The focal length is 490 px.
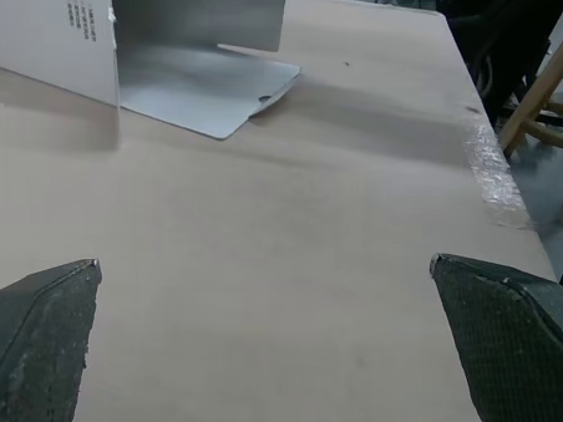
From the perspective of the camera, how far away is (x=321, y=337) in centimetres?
20.7

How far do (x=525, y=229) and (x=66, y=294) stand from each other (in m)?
0.286

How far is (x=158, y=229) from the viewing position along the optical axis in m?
0.250

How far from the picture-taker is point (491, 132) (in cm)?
40.7

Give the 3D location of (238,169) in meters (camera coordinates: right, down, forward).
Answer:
(-0.028, -0.026, 0.310)

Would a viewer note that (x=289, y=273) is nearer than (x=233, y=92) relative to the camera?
Yes

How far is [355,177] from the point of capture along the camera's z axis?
32.1 cm

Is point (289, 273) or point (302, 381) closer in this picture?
point (302, 381)

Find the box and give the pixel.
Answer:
(8, 6)

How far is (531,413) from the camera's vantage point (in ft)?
0.235

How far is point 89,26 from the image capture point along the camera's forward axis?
0.318 m

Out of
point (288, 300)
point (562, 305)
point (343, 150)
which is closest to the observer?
point (562, 305)

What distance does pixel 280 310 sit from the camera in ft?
0.709

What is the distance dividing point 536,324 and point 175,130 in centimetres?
29.8

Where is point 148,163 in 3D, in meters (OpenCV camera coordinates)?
(-0.083, -0.029, 0.300)

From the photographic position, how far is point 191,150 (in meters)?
0.320

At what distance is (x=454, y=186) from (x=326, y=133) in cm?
9.6

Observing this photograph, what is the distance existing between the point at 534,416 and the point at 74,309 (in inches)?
2.97
